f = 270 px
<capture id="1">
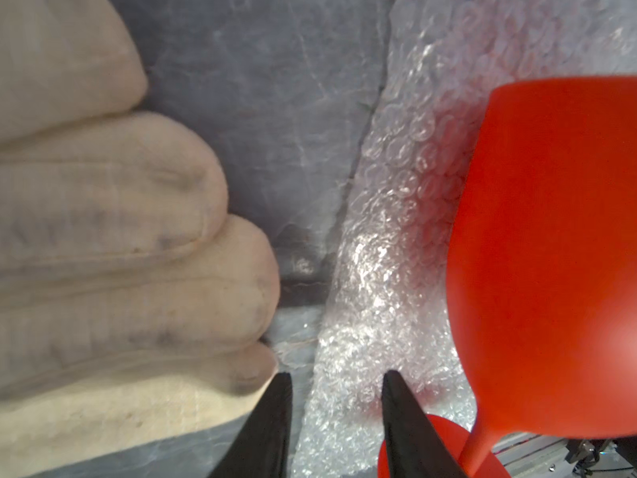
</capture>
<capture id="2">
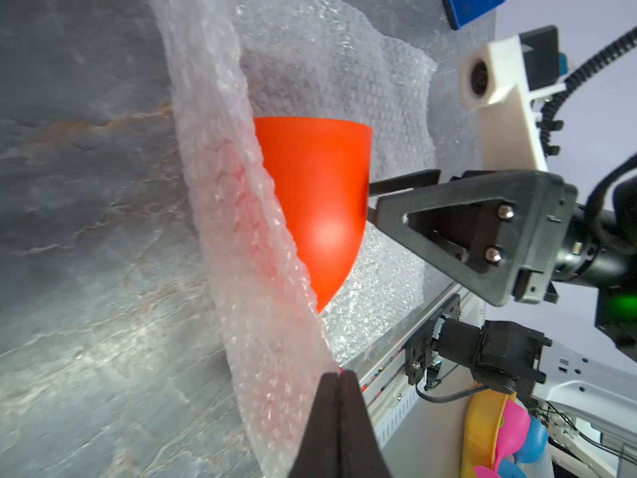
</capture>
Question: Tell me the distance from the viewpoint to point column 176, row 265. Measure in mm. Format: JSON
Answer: {"answer_mm": 162}

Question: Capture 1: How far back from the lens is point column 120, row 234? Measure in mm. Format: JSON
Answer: {"answer_mm": 70}

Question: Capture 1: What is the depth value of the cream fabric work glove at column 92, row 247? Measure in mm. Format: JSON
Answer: {"answer_mm": 69}

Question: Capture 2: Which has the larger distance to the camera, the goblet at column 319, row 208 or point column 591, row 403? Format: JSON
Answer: {"answer": "point column 591, row 403"}

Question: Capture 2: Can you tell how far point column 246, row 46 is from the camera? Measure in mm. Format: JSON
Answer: {"answer_mm": 174}

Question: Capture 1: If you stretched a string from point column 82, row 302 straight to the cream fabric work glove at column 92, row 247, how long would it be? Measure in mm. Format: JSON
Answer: {"answer_mm": 15}

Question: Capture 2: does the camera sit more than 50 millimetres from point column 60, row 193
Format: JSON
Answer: {"answer": true}

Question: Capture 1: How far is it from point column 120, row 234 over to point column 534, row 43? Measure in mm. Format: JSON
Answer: {"answer_mm": 153}

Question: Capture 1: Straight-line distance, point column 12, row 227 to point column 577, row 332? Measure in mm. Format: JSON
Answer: {"answer_mm": 136}

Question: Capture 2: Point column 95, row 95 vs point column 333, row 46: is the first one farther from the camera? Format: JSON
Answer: {"answer": false}

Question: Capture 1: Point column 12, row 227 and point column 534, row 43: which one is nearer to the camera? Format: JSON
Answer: {"answer": "point column 12, row 227"}

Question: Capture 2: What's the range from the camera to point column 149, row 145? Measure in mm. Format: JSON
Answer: {"answer_mm": 145}

